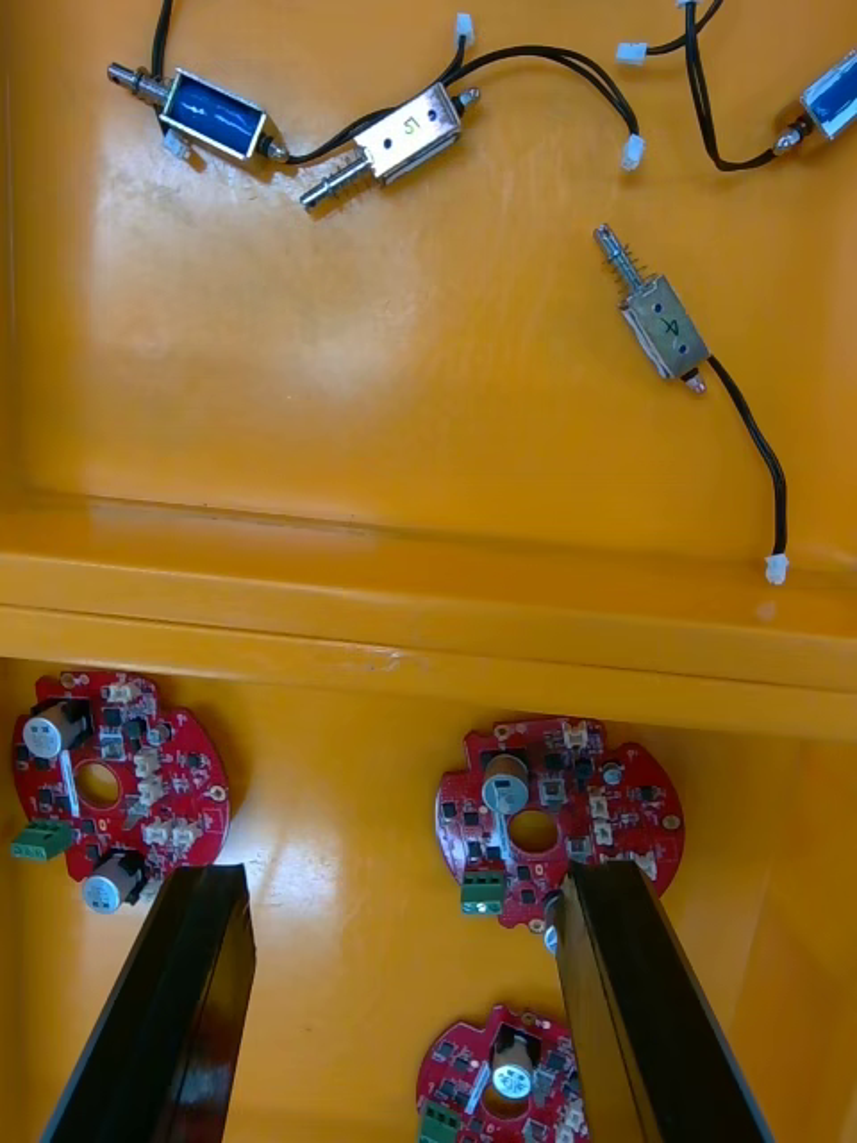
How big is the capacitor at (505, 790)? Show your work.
Physical size ≈ 2.1 cm
Endpoints: (505, 754), (505, 815)
Size in the image = 815 - 754 = 61 px
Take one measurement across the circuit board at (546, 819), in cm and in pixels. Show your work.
Physical size ≈ 8.9 cm
Endpoints: (444, 852), (668, 780)
Size in the image = √((668 - 444)² + (852 - 780)²) = 235 px
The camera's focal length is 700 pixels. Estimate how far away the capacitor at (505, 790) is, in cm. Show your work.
Distance from the camera = focal length · physical size / size in the image = 700 · 2.1 / 61 = 24.1 cm
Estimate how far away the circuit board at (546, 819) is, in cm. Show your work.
Distance from the camera = focal length · physical size / size in the image = 700 · 8.9 / 235 = 26.5 cm
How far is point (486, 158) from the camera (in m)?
0.221
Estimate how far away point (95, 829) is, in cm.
26.9
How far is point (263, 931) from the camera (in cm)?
28.8
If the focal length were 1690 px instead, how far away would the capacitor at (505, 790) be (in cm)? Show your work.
Distance from the camera = focal length · physical size / size in the image = 1690 · 2.1 / 61 = 58.2 cm
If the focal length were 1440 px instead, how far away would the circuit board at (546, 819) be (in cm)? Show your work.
Distance from the camera = focal length · physical size / size in the image = 1440 · 8.9 / 235 = 54.5 cm
